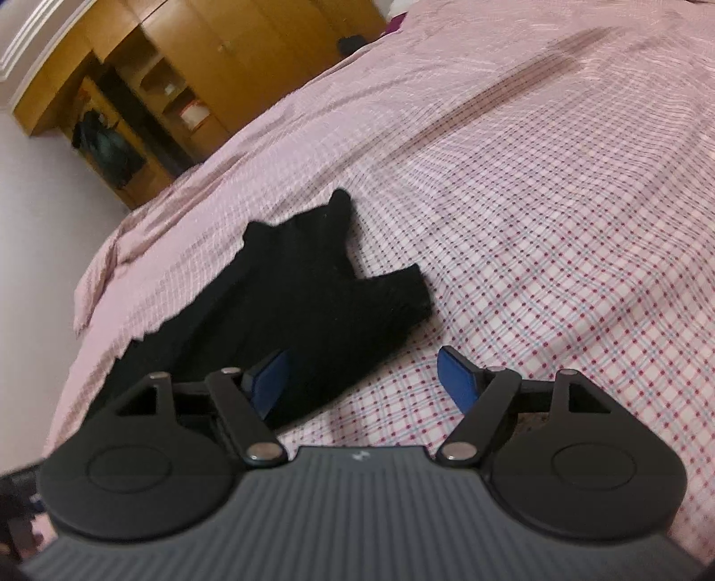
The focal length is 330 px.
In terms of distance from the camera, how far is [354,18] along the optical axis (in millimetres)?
2031

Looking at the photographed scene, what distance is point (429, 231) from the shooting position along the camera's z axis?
0.687 ft

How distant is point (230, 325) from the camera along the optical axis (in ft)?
0.848

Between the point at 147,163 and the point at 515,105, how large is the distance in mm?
2999

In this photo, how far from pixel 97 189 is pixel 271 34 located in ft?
7.126

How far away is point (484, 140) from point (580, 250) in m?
0.148

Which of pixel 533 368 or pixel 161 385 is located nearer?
pixel 161 385

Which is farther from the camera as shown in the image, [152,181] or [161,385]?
[152,181]

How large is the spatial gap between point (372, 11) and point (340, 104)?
2305 millimetres

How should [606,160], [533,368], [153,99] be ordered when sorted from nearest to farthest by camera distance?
[533,368], [606,160], [153,99]

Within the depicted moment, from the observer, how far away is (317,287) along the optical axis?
0.219 meters

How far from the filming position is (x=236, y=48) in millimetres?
1951

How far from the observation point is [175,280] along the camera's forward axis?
444 mm

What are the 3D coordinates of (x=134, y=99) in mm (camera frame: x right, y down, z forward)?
(-2187, -1738, 2243)

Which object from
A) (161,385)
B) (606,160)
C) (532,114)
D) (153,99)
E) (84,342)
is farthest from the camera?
(153,99)

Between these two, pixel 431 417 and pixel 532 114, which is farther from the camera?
pixel 532 114

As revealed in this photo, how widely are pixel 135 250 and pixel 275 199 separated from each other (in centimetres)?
80.3

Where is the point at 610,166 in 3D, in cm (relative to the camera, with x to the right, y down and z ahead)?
(15.1, -7.1, 15.4)

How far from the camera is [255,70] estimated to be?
209.3 cm

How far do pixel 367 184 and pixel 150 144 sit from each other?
3.169 meters

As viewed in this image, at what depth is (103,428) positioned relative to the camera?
0.050 m

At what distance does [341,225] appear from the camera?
259mm

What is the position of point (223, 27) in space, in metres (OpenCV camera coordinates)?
(-1.081, -1.953, 1.822)
